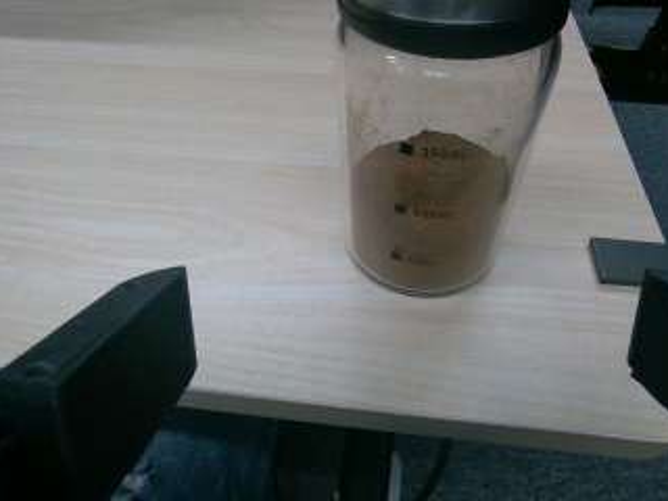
Estimate the distance between the camera and point (42,186).
(a) 34.1 centimeters
(b) 20.8 centimeters

b

Estimate the distance between the camera and point (230,157).
(a) 30.9 centimeters
(b) 21.5 centimeters
(c) 15.0 centimeters
(d) 10.5 centimeters

b

Estimate the distance between the camera and point (230,234).
(a) 18.3 centimeters
(b) 12.4 centimeters

a

Estimate the distance between the camera and point (11,272).
(a) 17.6 centimeters
(b) 32.8 centimeters

a

Estimate the distance between the camera and point (299,97).
(a) 36.7 centimeters
(b) 24.8 centimeters
(c) 54.4 centimeters

b

Estimate the distance between the camera and point (399,105).
(a) 10.5 centimeters
(b) 18.0 centimeters

a

What is the depth value of point (280,395)?
(a) 54.0 centimeters
(b) 34.3 centimeters
(c) 13.8 centimeters
(d) 21.8 centimeters

c

What distance separates point (280,395) from point (230,234)?
(a) 7.1 centimeters
(b) 12.9 centimeters

a

